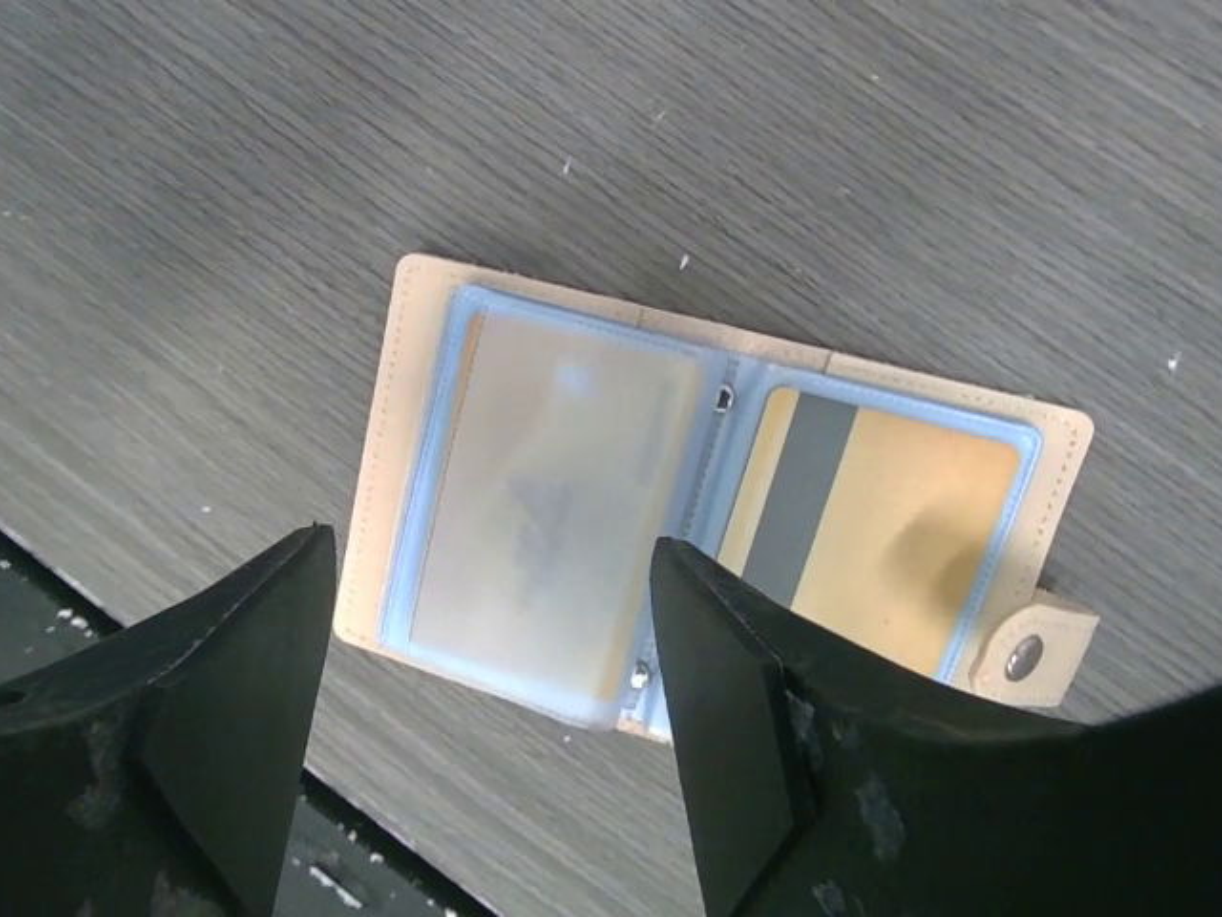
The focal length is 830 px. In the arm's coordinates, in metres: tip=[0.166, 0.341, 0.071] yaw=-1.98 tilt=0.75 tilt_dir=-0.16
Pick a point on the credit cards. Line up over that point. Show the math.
Credit cards: pixel (881, 507)
Where the gripper would land: (535, 499)
Gap right in the picture ≈ 0.079 m
Gap up in the picture ≈ 0.002 m
Picture right, in the arm's axes = (cos(yaw), sin(yaw)) = (cos(-1.98), sin(-1.98)) = (-0.398, -0.917)
Picture up, in the arm's axes = (-sin(yaw), cos(yaw)) = (0.917, -0.398)
Move = gap right * picture right + gap up * picture up = 0.079 * (-0.398, -0.917) + 0.002 * (0.917, -0.398) = (-0.030, -0.073) m
Target = tip + move = (0.166, 0.341) + (-0.030, -0.073) = (0.136, 0.268) m
Length of the move = sqrt((-0.030)^2 + (-0.073)^2) = 0.079 m
Lined up before moving (within 0.02 m)? 0.079 >= 0.02, so no
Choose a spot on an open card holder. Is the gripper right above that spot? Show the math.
Open card holder: pixel (718, 411)
Where the gripper would land: (535, 499)
Gap right in the picture ≈ 0.042 m
Gap up in the picture ≈ 0.022 m
Picture right, in the arm's axes = (cos(yaw), sin(yaw)) = (cos(-1.98), sin(-1.98)) = (-0.398, -0.917)
Picture up, in the arm's axes = (-sin(yaw), cos(yaw)) = (0.917, -0.398)
Move = gap right * picture right + gap up * picture up = 0.042 * (-0.398, -0.917) + 0.022 * (0.917, -0.398) = (0.003, -0.047) m
Target = tip + move = (0.166, 0.341) + (0.003, -0.047) = (0.169, 0.294) m
Length of the move = sqrt(0.003^2 + (-0.047)^2) = 0.047 m
Lined up (within 0.02 m)? 0.047 >= 0.02, so no
